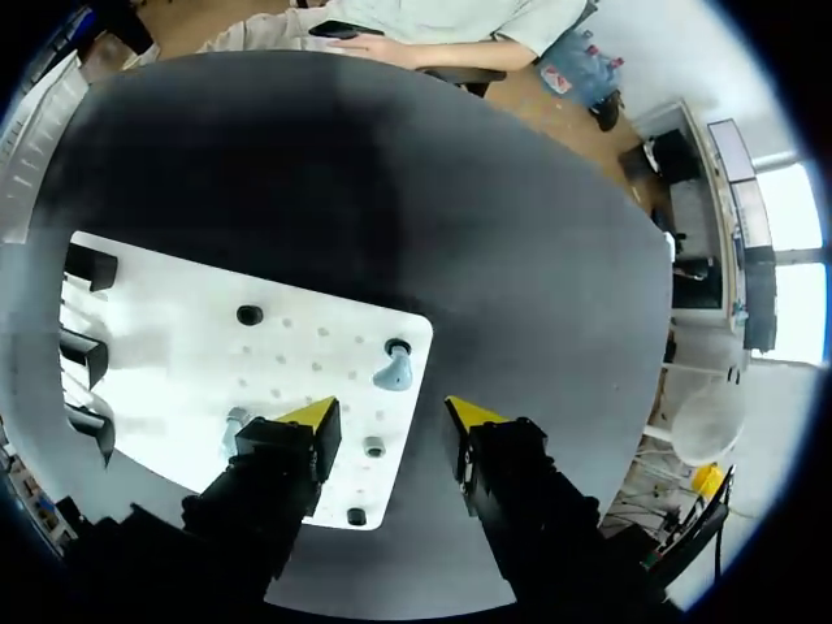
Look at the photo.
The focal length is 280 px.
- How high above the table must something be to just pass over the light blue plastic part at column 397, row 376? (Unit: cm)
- 4.0 centimeters.
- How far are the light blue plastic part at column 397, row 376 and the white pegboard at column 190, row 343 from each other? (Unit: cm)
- 11.9 centimeters.
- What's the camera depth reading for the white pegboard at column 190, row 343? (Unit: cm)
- 12.3 centimeters.
